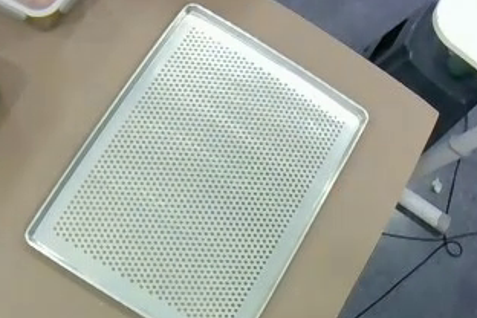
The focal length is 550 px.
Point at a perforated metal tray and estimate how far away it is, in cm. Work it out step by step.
Pixel: (184, 207)
Endpoints: (104, 119), (300, 241)
Size in pixels = √((300 - 104)² + (241 - 119)²) = 231 px
Actual size ≈ 30.6 cm
Distance = focal length · actual size / size in pixels = 550 · 30.6 / 231 = 72.9 cm
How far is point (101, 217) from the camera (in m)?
0.70
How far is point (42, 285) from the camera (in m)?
0.68
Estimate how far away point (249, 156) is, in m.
0.73
